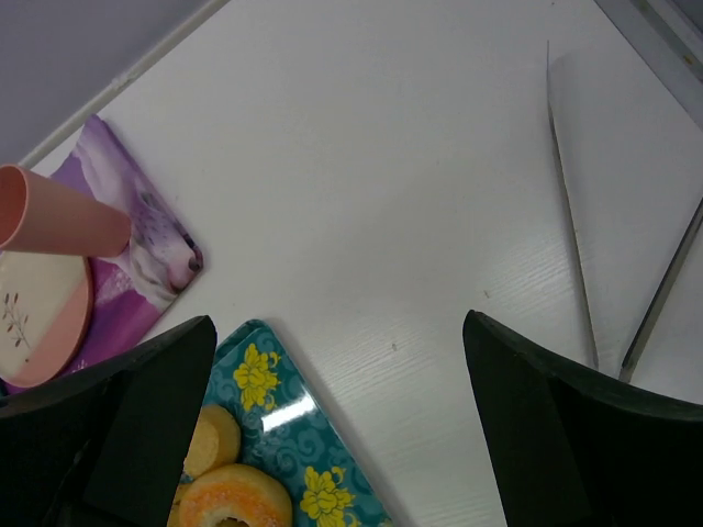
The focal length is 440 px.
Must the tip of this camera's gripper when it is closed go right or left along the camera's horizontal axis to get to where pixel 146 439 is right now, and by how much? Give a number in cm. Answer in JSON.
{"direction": "left", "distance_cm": 4.3}

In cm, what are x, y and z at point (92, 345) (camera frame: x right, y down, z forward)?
(-30.8, 9.3, 50.8)

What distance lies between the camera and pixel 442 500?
0.344 m

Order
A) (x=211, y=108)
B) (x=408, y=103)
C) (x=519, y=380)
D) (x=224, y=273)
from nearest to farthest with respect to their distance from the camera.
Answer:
(x=519, y=380), (x=408, y=103), (x=224, y=273), (x=211, y=108)

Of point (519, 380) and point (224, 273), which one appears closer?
point (519, 380)

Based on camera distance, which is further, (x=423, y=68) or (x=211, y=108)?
(x=211, y=108)

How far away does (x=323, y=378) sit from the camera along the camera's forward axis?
0.400 metres

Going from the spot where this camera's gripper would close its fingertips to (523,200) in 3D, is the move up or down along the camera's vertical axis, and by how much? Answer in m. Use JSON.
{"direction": "up", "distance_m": 0.074}

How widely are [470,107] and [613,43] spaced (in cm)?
12.1

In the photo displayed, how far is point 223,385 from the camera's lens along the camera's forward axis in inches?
17.20

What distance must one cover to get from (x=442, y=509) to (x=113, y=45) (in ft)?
2.135

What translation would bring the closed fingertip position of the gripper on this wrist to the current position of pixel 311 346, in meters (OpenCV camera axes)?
(-0.035, 0.056, 0.261)

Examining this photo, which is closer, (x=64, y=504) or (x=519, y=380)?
(x=64, y=504)

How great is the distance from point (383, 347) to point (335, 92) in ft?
0.864

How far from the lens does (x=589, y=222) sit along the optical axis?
0.337 meters

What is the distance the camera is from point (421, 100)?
0.409 meters

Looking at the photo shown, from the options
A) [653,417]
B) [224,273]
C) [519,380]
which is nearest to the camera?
[653,417]

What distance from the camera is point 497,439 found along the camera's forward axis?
0.384ft

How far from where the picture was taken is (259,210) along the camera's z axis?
0.459 metres

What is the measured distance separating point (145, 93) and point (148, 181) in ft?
0.421

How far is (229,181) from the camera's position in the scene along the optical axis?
0.481 meters

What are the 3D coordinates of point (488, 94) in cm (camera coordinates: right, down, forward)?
(12.0, -15.3, 38.5)

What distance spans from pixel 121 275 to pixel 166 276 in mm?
87

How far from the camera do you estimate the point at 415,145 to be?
404 mm

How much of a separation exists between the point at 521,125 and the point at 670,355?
21.1cm

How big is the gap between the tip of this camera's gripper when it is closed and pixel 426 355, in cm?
23.5

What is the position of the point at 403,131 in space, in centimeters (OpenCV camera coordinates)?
(4.7, -12.8, 41.1)
